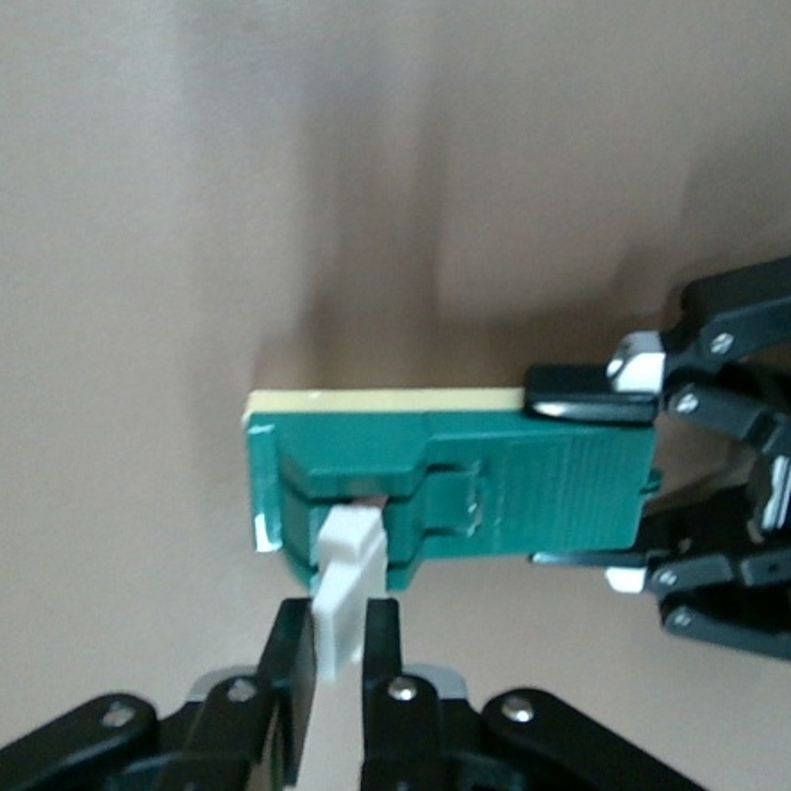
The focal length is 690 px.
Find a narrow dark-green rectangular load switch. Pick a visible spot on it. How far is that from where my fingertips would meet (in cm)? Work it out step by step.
Where the fingertips would meet: at (341, 647), depth ≈ 16.4 cm
Narrow dark-green rectangular load switch: at (479, 477), depth ≈ 19.8 cm
Ahead = object depth - fingertip depth = 19.8 - 16.4 = 3.4 cm
Right of the fingertips ≈ 3.7 cm
Down from the fingertips ≈ -3.6 cm
Distance = √(ahead² + right² + down²) = √(3.4² + 3.7² + (-3.6)²) = 6.2 cm
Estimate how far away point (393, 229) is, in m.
0.197
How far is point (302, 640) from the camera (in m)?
0.143
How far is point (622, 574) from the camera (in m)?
0.225
